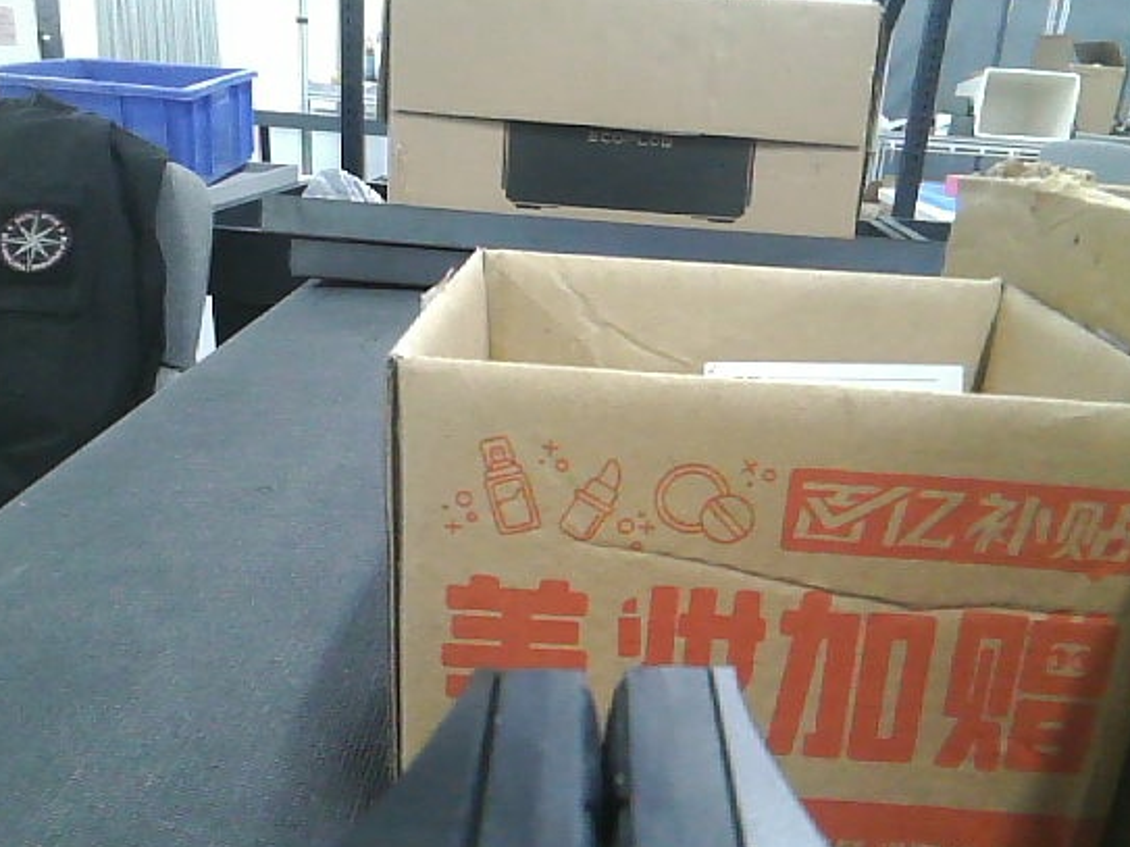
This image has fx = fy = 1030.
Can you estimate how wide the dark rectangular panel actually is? About 0.071 meters
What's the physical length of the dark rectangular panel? About 0.230 meters
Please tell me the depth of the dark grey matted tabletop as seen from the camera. About 0.430 meters
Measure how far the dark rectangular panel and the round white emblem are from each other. About 0.604 meters
